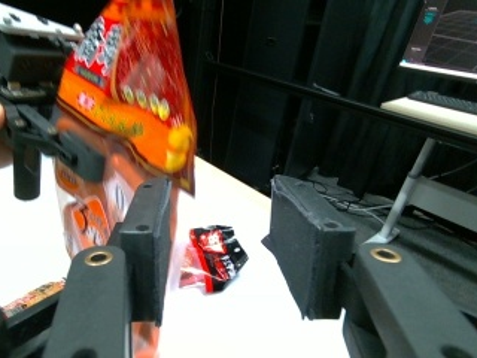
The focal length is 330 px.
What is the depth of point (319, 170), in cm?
231.1
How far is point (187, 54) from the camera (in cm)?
156.9
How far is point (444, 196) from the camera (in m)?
1.478
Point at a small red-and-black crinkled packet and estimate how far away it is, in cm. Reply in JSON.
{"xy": [222, 257], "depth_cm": 44.9}
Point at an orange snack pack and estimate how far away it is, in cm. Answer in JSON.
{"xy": [124, 100], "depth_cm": 17.6}
